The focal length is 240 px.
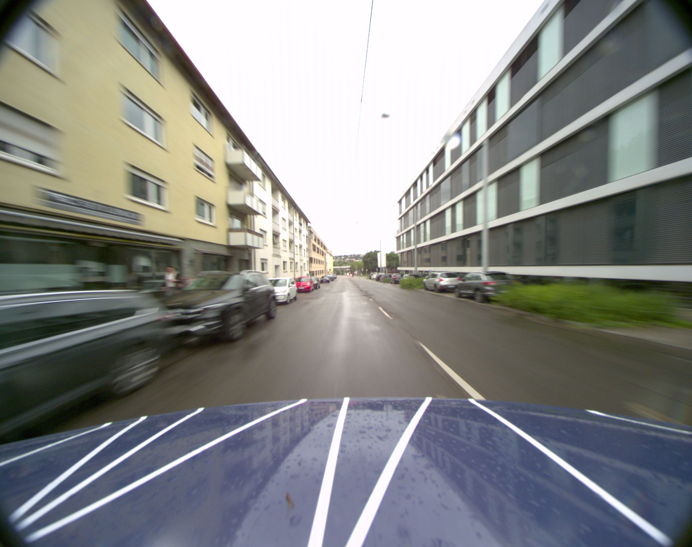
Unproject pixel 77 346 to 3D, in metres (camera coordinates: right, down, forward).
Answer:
(-3.11, 0.81, 2.80)

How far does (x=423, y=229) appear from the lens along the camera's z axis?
36706 mm

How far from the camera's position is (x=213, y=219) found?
1449 cm

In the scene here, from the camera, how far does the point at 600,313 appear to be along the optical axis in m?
7.07

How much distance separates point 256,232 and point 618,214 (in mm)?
22444

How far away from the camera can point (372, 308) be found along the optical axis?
11.4 metres

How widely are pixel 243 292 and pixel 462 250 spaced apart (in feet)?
76.1

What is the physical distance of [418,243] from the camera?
38.0 m

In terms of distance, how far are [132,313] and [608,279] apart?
16153mm

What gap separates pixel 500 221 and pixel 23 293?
23021 mm

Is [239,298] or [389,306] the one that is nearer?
[239,298]

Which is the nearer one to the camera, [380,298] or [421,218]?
[380,298]

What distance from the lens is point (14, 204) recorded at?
18.7ft

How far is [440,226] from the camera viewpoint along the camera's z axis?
98.8ft

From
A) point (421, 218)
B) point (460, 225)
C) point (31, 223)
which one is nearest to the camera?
point (31, 223)

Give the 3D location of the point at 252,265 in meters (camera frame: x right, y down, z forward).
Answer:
(-7.88, -0.90, 20.23)

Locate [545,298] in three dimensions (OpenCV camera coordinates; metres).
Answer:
(7.14, 0.79, 8.78)

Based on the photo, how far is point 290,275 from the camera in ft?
112

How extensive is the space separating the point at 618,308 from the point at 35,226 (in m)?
15.6

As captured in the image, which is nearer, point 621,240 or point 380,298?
point 621,240

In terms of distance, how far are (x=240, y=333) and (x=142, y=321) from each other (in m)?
2.48

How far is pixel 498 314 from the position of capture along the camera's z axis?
33.0 ft

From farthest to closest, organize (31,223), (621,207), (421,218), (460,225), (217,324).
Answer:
1. (421,218)
2. (460,225)
3. (621,207)
4. (31,223)
5. (217,324)
